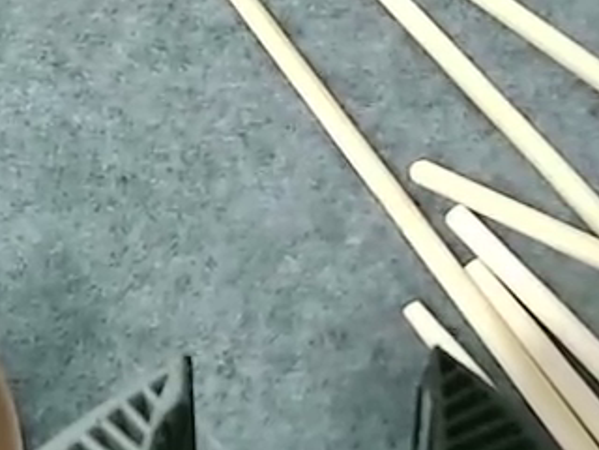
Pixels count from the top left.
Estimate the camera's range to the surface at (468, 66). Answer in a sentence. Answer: Looking through the camera, the surface at (468, 66) is about 202 millimeters away.
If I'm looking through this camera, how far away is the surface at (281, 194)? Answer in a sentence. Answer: The estimated depth of the surface at (281, 194) from the camera is 201 millimeters.
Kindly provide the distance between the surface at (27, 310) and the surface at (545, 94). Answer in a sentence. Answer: Measured point to point, the surface at (27, 310) and the surface at (545, 94) are 133 millimeters apart.
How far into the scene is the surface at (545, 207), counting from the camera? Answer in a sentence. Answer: The z-distance from the camera to the surface at (545, 207) is 190 millimeters.
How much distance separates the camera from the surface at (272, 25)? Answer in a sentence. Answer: Looking through the camera, the surface at (272, 25) is about 214 millimeters away.
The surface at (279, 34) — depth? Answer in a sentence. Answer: The surface at (279, 34) has a depth from the camera of 213 millimeters.
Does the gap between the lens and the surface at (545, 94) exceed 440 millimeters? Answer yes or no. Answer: No
